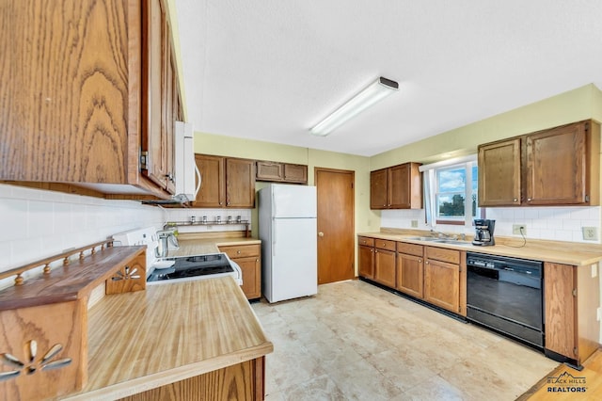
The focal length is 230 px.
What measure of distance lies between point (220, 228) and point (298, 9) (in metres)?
3.00

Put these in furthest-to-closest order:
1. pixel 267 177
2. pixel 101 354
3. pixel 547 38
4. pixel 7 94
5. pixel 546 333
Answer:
pixel 267 177, pixel 546 333, pixel 547 38, pixel 101 354, pixel 7 94

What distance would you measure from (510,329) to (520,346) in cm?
14

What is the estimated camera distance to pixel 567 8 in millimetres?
1278

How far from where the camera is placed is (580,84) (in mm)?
1994

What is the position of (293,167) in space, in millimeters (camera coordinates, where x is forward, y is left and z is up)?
(3832, 116, 547)

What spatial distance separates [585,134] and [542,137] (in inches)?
10.8

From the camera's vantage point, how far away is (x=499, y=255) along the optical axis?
2309 millimetres

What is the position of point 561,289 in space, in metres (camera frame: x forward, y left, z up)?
(1.94, -2.16, -0.74)

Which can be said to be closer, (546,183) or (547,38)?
(547,38)

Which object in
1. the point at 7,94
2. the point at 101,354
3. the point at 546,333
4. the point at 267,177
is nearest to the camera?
the point at 7,94

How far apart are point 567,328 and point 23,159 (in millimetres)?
3281

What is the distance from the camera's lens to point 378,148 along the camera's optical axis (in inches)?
158

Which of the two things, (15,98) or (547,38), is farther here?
(547,38)

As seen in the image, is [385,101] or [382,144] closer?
[385,101]

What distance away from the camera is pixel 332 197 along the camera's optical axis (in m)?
4.19

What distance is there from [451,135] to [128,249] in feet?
11.9

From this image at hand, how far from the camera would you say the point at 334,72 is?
1840 millimetres

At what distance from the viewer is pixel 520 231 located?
260cm

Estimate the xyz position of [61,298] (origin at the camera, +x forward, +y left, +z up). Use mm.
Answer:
(517, 530, -217)

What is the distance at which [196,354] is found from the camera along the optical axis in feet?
2.30

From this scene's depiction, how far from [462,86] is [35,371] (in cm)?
286

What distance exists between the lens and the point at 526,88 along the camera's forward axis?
2.06 metres
